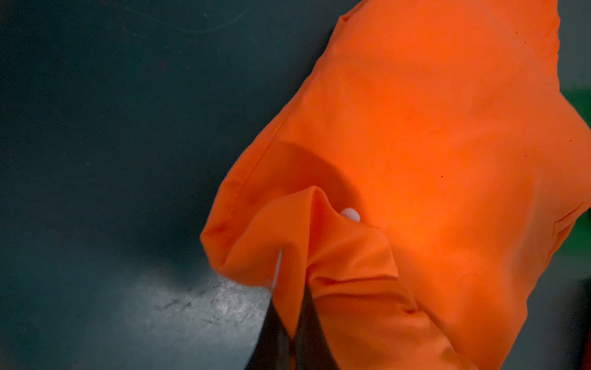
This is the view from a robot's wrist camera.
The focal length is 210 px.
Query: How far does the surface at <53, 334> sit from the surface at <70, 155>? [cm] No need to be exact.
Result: 8
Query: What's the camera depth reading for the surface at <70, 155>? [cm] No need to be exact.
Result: 10
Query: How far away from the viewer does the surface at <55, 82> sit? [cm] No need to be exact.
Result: 9
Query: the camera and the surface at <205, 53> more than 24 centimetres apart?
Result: no
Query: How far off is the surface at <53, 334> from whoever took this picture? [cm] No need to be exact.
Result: 10
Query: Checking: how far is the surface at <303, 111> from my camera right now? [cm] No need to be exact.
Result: 12
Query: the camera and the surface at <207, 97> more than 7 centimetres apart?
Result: yes
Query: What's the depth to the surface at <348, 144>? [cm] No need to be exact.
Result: 13
